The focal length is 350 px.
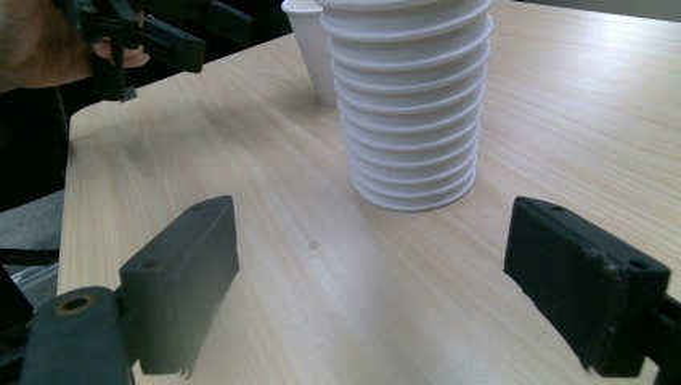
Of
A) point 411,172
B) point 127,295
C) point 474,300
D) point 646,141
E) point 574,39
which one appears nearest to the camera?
point 127,295

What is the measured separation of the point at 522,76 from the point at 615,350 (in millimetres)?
325

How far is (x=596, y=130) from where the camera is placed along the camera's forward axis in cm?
25.3

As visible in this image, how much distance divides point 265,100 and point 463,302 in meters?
0.297

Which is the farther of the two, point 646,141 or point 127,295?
point 646,141

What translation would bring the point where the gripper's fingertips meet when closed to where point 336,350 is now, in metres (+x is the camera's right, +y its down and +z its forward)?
(-0.010, 0.067, 0.050)

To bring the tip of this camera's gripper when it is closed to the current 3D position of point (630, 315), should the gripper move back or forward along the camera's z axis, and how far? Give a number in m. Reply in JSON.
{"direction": "back", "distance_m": 0.052}

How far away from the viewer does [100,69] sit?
29.2cm

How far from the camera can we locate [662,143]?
0.760 feet

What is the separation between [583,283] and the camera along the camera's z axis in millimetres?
67

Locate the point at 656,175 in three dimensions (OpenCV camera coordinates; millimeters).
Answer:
(193, -10, 212)

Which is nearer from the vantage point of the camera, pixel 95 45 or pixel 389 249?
pixel 389 249

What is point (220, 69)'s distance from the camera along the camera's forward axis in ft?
1.568

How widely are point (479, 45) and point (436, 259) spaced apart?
0.110m

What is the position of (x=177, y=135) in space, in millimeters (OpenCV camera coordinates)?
(-165, -57, 354)

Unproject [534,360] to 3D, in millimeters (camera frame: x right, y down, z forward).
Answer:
(81, 71, 145)

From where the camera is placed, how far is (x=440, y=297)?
0.174m

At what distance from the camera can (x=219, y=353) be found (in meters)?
0.171

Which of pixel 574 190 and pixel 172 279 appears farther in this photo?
pixel 574 190

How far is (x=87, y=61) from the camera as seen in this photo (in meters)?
0.289

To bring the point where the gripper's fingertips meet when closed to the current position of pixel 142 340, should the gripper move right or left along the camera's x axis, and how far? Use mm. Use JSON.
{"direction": "left", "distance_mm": 46}

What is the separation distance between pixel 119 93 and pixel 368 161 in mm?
247

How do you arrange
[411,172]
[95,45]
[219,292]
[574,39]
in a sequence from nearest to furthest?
[219,292] → [411,172] → [95,45] → [574,39]

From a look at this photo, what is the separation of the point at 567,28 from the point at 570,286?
0.441 m

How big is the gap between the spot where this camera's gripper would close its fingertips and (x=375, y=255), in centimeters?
9.3

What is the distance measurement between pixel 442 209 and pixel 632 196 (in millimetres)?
108

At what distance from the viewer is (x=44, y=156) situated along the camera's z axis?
3.887ft
